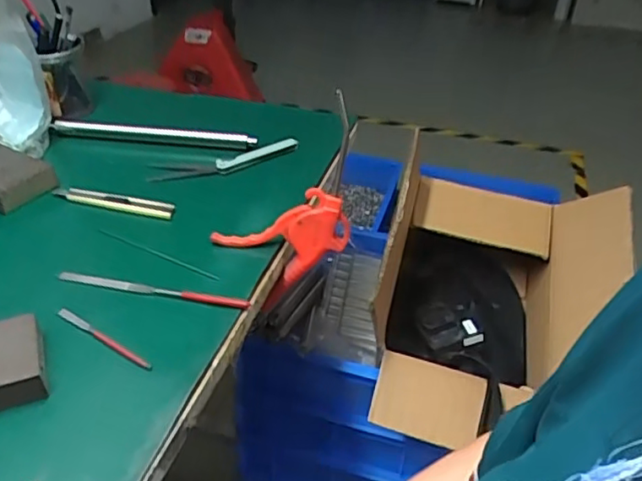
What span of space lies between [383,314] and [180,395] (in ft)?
1.09

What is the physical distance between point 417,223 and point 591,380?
1.896 feet

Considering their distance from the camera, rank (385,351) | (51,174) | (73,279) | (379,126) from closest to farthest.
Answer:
(73,279) < (51,174) < (385,351) < (379,126)

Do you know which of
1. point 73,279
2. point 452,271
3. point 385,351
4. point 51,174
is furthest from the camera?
point 452,271

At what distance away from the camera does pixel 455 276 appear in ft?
2.78

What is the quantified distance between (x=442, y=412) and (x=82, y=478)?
40.9cm

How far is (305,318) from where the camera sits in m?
0.85

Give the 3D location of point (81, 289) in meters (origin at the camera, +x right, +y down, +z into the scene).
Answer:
(-0.210, 0.043, 0.517)

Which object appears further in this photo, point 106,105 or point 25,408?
point 106,105

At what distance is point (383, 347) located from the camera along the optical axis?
2.411 ft

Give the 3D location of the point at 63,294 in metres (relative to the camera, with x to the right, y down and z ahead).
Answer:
(-0.224, 0.047, 0.512)

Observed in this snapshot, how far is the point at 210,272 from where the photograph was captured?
1.796ft

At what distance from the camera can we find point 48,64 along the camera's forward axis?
2.390ft

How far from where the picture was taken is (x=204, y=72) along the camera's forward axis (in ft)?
7.62

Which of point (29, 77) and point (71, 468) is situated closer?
point (71, 468)

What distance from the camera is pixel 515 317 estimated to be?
2.823 ft

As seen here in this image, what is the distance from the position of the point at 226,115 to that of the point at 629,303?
675 mm

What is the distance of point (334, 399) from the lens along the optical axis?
0.79 meters

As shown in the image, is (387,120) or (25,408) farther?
(387,120)

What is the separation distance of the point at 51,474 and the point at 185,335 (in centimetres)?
14.6

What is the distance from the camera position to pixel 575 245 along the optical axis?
0.82m

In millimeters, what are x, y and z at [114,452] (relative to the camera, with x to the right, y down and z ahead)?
(-134, 138, 383)

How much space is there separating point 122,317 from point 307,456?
0.49 m
